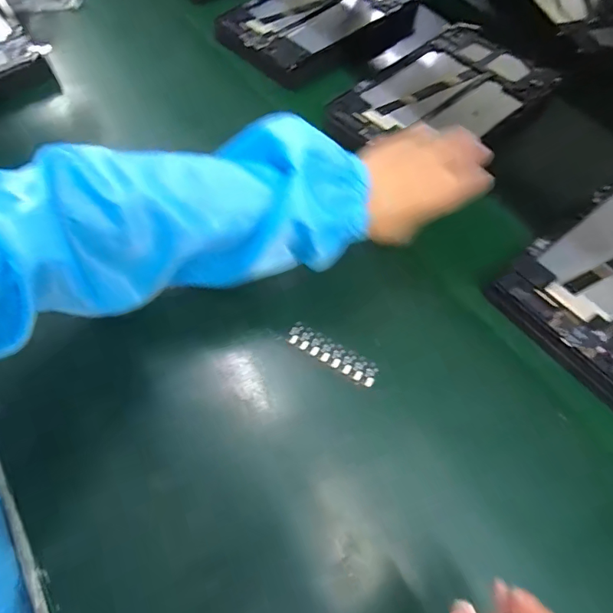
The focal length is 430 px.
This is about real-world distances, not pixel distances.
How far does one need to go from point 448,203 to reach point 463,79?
24.9 centimetres

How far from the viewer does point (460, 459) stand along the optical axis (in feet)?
1.267

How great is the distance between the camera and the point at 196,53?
1.801ft

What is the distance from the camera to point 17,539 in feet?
0.981

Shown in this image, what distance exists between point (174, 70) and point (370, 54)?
25.8 centimetres

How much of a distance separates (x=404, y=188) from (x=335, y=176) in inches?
2.37

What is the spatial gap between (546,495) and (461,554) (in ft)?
0.266

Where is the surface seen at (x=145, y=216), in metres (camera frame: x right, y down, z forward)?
(-0.104, -0.058, 0.273)

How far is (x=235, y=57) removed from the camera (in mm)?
531

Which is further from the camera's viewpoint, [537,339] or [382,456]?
[382,456]

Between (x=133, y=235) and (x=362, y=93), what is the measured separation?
32.7cm

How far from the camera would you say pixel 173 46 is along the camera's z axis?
0.564 meters

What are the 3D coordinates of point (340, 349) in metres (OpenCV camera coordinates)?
(0.027, 0.036, 0.362)

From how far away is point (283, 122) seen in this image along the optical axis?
0.289 metres

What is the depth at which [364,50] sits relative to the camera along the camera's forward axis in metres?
0.559

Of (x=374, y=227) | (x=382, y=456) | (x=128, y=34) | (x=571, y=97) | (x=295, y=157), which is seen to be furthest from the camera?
(x=128, y=34)

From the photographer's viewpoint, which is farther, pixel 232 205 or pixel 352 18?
pixel 352 18

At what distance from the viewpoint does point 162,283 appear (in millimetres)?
317

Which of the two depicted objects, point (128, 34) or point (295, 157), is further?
point (128, 34)

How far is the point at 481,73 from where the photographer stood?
0.505 meters

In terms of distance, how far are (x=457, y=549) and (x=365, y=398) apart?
142 mm

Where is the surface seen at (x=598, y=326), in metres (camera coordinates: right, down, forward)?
(0.230, 0.016, 0.353)

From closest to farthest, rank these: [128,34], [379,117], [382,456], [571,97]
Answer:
[382,456], [379,117], [571,97], [128,34]
